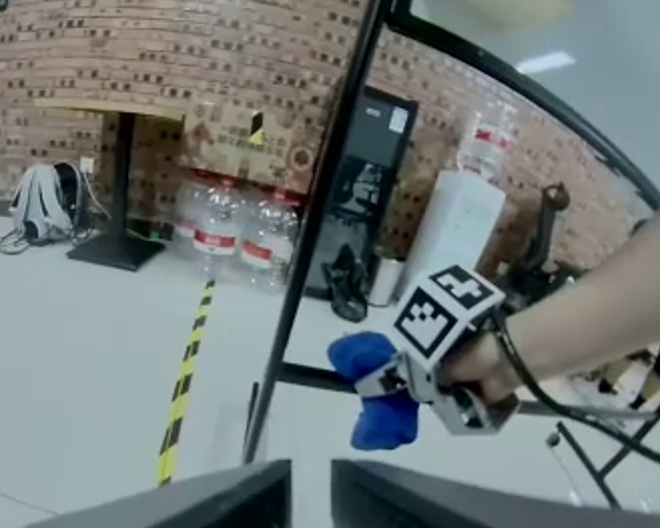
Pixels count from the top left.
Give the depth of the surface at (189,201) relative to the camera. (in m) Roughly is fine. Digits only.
1.4

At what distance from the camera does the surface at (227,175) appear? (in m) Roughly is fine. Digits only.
1.3

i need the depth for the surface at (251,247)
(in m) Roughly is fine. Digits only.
1.4

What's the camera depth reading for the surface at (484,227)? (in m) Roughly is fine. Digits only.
1.6

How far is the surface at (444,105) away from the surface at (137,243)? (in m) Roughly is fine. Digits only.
1.9

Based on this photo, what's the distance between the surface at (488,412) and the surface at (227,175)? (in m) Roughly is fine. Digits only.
1.3

